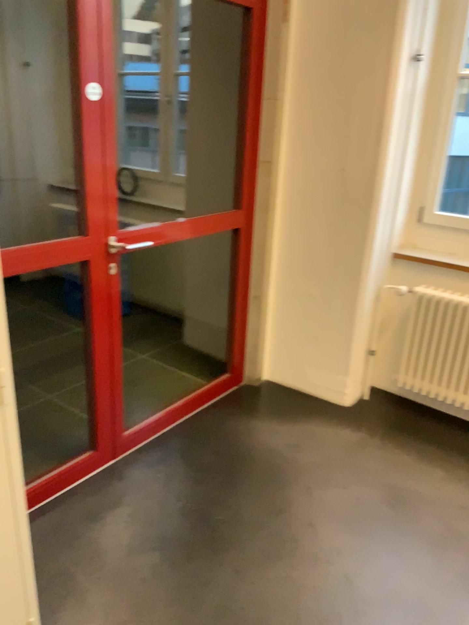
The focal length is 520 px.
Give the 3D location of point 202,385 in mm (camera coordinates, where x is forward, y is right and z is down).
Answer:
(3143, -185, 481)

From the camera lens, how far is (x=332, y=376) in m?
3.06

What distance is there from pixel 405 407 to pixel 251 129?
71.8 inches

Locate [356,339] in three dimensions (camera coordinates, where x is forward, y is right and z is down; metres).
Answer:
(2.96, 0.70, 0.19)

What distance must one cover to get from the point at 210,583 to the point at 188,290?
213 centimetres

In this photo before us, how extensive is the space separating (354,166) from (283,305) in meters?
0.90

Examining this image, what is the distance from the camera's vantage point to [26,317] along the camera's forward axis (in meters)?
4.12

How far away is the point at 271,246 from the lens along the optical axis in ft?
9.88

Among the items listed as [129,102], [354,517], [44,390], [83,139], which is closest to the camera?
[83,139]

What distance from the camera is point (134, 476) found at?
7.82 ft

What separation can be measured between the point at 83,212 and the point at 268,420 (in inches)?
60.1

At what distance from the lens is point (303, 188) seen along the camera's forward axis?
2.84 m

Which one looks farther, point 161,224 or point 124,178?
point 124,178

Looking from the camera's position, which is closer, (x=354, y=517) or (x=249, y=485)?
(x=354, y=517)

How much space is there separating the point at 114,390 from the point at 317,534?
41.7 inches

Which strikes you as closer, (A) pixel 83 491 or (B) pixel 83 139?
(B) pixel 83 139

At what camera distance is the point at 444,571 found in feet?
6.50

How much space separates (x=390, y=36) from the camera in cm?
240

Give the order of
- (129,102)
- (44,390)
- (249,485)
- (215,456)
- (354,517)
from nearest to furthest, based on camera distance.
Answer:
(354,517)
(249,485)
(215,456)
(44,390)
(129,102)

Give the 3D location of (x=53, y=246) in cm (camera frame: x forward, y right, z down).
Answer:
(196, -67, -22)

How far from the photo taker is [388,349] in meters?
3.03

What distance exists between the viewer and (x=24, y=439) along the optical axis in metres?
2.60

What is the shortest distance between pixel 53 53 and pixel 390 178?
307 cm
